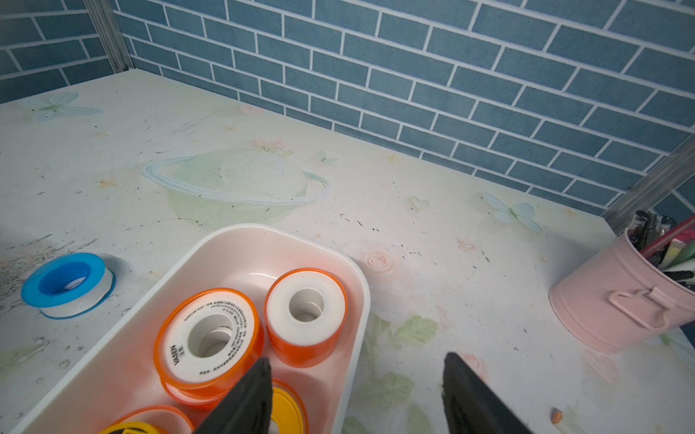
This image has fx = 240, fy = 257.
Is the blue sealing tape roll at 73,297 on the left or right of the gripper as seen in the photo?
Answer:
left
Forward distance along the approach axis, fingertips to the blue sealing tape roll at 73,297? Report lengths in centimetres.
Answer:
10.3cm
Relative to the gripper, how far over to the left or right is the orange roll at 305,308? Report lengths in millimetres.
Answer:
47mm left
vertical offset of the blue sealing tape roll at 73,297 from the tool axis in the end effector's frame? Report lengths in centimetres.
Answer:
6.3cm down
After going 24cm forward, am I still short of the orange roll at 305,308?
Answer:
no
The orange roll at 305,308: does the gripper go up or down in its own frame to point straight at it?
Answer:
down
